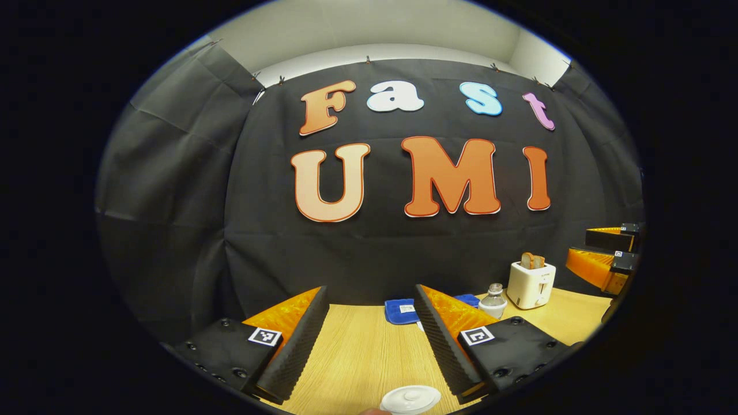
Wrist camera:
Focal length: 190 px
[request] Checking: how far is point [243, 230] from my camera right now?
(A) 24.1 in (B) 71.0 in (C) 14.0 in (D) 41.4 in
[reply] A
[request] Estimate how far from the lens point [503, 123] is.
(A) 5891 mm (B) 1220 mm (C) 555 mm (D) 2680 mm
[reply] C
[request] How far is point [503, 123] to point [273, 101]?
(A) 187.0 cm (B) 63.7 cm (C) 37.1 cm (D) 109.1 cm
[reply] D
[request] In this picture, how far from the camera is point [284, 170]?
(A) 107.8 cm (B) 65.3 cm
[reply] B
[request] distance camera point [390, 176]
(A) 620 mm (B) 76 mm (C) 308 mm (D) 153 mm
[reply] A
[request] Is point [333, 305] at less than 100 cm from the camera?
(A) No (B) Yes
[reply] B
